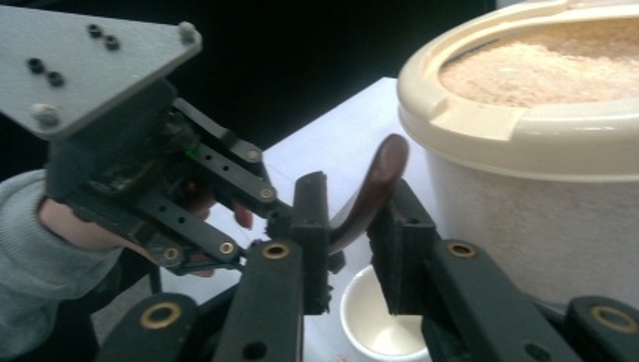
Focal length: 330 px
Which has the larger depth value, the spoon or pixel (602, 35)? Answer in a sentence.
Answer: Pixel (602, 35), it's more distant.
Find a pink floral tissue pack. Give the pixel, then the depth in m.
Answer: I don't see the pink floral tissue pack anywhere in the frame.
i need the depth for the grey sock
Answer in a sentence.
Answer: I can't tell, because I don't see any grey sock.
